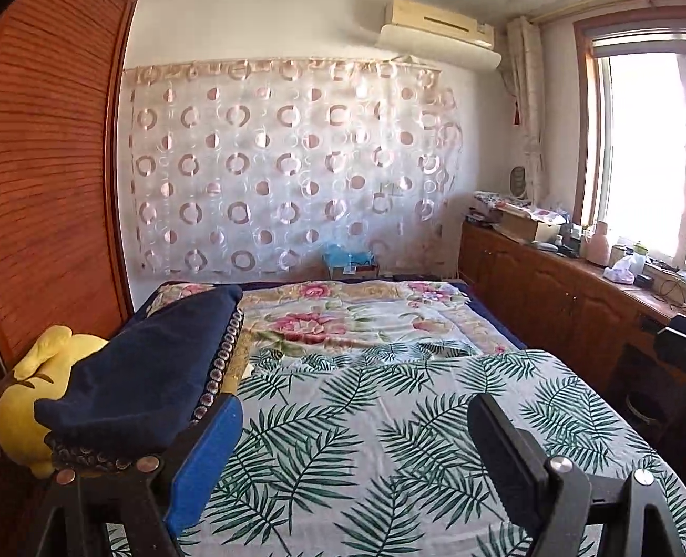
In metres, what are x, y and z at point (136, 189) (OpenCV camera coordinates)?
(-1.366, -0.623, 1.785)

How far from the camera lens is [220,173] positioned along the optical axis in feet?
6.194

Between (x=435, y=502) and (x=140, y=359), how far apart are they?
0.347m

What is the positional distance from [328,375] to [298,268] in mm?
1773

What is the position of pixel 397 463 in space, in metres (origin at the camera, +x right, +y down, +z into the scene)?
(0.058, 0.197, 0.303)

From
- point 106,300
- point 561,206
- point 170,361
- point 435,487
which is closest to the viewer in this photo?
point 435,487

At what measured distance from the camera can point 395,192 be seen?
2.138 metres

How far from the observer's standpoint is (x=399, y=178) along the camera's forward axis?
2.112 metres

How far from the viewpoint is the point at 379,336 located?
111.9 cm

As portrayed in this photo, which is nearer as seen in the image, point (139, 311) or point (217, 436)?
point (217, 436)

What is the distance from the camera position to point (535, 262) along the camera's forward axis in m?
1.589

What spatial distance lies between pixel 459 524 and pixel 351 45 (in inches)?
93.86

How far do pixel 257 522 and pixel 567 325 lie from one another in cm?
164.6

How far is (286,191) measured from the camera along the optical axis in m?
2.014

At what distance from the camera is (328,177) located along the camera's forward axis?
6.697 ft

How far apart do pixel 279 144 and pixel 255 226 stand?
552 millimetres

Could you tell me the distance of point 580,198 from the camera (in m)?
1.606

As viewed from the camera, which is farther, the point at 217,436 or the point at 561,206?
the point at 561,206

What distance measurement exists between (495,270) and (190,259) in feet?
6.604

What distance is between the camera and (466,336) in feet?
3.723

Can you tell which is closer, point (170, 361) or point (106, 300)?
point (170, 361)

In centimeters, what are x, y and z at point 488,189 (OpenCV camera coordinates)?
(109.8, -70.8, 225.4)

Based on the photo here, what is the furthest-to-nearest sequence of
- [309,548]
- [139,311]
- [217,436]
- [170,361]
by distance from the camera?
[139,311] → [170,361] → [309,548] → [217,436]
